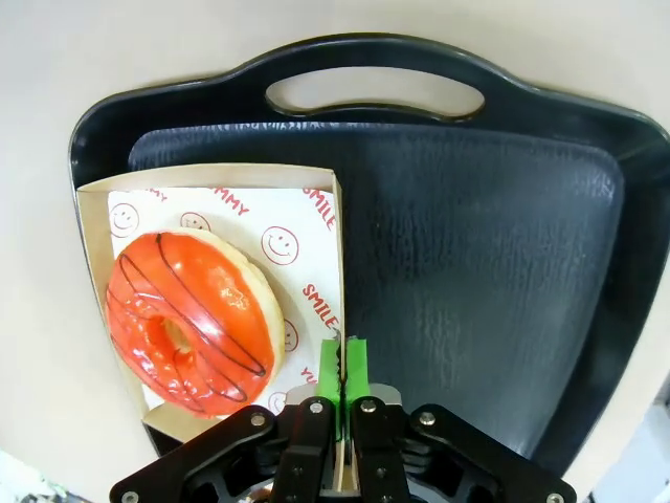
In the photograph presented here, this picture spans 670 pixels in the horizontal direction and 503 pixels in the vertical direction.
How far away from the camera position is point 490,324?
18.2 centimetres

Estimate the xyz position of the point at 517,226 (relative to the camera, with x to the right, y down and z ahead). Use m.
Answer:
(0.083, -0.016, 0.160)

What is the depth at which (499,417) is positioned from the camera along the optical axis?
208 millimetres

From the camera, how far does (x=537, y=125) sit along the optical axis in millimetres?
135

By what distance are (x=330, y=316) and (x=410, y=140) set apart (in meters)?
0.082

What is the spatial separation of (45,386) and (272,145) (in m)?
0.328

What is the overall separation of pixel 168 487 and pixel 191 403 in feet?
0.310

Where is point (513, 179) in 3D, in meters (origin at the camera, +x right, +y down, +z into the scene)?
(0.078, -0.036, 0.152)

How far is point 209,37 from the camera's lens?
0.145 metres

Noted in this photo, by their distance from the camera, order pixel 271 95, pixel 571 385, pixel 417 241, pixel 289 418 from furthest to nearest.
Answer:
pixel 571 385 → pixel 417 241 → pixel 271 95 → pixel 289 418

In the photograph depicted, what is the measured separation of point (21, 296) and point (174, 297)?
0.696 ft

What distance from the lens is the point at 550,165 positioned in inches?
5.78

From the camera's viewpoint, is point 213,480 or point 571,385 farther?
point 571,385

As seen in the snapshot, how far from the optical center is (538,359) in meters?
0.188

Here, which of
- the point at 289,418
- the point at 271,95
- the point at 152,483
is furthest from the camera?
the point at 271,95

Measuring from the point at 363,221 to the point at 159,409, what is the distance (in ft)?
0.539

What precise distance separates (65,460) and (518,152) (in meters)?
0.557

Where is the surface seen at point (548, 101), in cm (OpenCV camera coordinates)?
(8.0, -6.1, 11.9)

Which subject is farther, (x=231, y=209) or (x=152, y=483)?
(x=231, y=209)

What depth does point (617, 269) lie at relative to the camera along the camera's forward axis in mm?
158

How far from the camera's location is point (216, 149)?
0.534ft

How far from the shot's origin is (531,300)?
0.571ft

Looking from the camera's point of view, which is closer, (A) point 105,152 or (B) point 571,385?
(A) point 105,152
